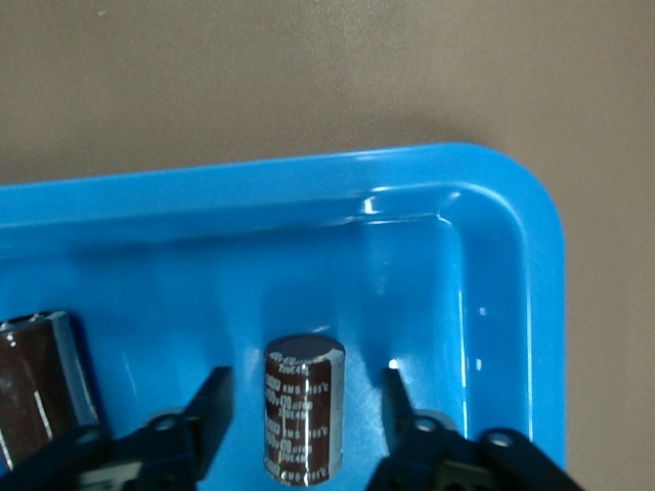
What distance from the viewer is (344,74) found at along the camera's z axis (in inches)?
5.78

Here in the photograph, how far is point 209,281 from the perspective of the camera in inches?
6.14

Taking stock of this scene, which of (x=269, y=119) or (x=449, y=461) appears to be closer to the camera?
(x=449, y=461)

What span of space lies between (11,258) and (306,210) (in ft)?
0.393

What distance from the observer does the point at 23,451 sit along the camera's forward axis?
0.463 ft

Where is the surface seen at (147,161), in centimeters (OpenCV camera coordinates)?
(-7.0, -3.4, 15.1)

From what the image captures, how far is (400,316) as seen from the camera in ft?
0.520

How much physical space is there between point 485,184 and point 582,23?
8.1 cm

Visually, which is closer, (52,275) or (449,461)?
(449,461)

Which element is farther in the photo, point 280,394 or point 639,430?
point 639,430

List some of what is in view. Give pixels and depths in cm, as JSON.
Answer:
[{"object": "dark brown capacitor", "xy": [302, 410], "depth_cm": 13.3}]

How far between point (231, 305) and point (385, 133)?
0.090m

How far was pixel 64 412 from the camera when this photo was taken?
144mm

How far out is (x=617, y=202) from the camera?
15.4cm

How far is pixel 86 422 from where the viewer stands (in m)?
0.151

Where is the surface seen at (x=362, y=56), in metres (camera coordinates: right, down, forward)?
(0.012, -0.071, 0.146)

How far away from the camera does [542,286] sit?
5.00 inches

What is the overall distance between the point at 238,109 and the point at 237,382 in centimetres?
10.8
